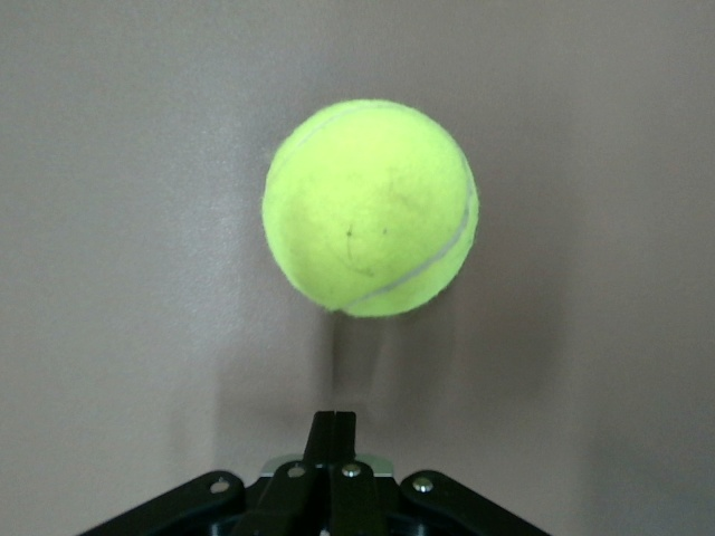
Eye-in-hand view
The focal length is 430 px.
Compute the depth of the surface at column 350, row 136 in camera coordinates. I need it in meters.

around 0.116 meters

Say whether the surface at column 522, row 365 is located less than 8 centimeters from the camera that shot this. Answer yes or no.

no

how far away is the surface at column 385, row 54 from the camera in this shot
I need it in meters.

around 0.163 meters

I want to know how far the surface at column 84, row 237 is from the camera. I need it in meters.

around 0.161 meters

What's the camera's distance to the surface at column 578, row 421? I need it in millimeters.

around 178 millimeters

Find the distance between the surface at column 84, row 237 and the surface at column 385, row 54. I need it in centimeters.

around 13.3 centimeters

